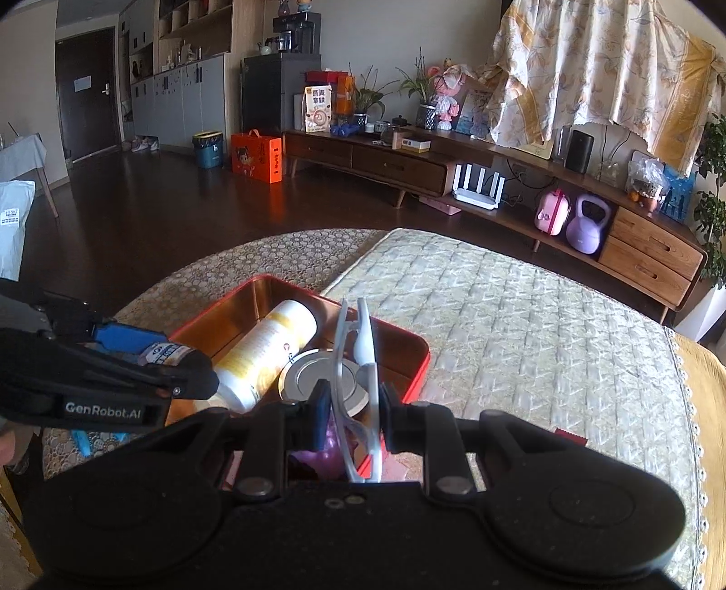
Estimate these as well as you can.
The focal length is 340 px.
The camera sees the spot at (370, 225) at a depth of 165 cm.
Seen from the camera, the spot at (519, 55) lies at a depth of 111 cm.
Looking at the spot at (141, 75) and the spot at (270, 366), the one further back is the spot at (141, 75).
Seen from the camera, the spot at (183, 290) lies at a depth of 40 cm.
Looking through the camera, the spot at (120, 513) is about 4 cm away.
